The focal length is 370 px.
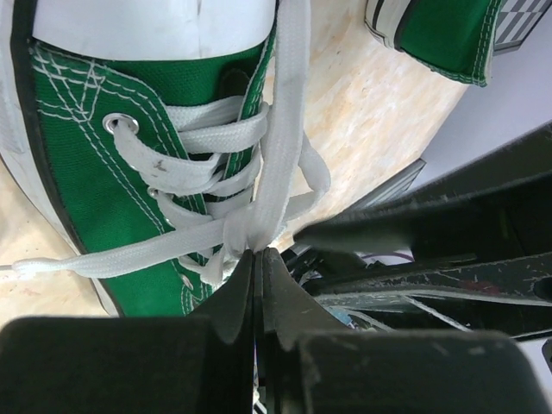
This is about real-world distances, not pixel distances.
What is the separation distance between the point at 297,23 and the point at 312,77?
124 millimetres

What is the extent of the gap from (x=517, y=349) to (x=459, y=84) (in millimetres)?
575

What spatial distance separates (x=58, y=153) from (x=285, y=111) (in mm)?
70

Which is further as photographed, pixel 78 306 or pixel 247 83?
pixel 78 306

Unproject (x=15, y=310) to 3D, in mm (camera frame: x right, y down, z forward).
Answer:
(-131, 52, 180)

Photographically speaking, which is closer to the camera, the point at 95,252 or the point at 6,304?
the point at 95,252

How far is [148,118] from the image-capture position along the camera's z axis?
0.101 m

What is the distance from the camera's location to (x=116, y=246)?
14.8 centimetres

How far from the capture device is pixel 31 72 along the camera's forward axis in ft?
0.276

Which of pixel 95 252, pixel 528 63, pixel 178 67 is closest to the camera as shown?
pixel 178 67

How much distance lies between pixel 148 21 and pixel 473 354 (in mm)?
89

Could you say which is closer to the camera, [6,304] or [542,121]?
[6,304]

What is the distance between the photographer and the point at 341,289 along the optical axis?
137 millimetres

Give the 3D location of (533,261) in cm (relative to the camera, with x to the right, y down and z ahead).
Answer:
(8.6, 1.8, 12.7)

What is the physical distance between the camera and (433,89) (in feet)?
1.486

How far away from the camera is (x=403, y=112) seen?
429 mm

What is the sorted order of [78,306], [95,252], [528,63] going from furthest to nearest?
[528,63] > [78,306] > [95,252]

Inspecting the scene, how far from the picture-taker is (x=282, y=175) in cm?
12.4

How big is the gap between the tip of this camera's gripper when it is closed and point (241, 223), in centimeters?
2.3

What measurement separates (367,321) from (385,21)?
16.8cm

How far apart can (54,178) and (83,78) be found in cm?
4.0

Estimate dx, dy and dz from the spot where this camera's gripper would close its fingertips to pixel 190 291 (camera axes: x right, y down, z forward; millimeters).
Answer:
(-40, 26, 46)

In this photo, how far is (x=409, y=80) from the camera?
1.212 feet

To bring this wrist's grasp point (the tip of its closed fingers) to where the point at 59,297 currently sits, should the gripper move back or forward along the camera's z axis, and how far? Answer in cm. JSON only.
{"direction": "forward", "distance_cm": 4.9}

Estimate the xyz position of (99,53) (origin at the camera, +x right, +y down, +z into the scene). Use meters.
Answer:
(-0.041, -0.036, 0.084)

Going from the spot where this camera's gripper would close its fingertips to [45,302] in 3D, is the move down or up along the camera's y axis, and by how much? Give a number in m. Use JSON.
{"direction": "down", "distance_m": 0.031}

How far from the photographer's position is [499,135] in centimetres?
63.2
